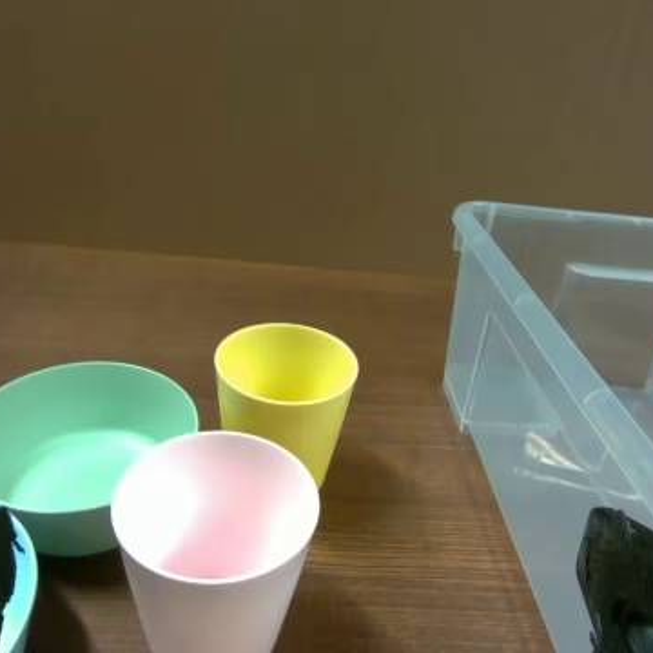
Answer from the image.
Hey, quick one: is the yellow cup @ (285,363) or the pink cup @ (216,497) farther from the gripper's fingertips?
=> the yellow cup
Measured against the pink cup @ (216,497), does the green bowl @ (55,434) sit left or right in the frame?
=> left
